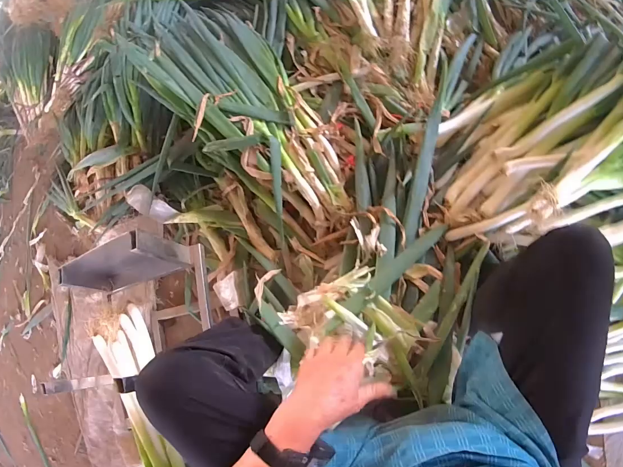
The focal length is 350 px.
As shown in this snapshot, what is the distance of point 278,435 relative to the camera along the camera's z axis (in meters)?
0.31

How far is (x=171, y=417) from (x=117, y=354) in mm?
361

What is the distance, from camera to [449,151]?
74.6cm

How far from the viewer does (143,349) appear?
0.69 metres

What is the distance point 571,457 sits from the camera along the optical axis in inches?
10.31

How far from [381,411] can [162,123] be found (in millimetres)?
1018

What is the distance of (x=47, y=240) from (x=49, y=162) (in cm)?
45.0

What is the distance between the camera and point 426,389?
53.0cm

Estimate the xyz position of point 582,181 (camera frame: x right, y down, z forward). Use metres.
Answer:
(0.510, -0.119, 0.510)

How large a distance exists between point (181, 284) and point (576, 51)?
122.4 centimetres

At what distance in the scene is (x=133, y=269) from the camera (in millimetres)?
767

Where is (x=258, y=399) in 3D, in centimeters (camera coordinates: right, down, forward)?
(-7.6, 22.7, 43.8)

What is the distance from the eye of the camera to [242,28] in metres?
0.92

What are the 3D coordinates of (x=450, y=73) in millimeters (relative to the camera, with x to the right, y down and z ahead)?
(368, -450, 826)

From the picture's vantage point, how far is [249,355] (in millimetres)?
540

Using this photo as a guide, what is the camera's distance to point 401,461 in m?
0.29

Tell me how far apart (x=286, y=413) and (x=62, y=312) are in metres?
1.18
